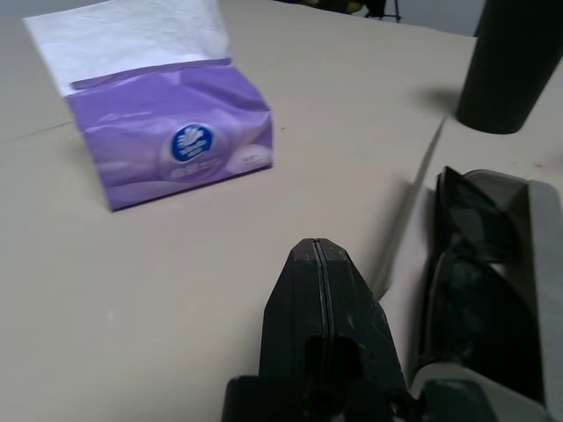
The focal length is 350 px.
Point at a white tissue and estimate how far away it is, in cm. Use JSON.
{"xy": [104, 39], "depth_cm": 21.3}
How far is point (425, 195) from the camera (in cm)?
23.5
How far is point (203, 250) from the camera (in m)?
0.196
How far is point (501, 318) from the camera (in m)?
0.137
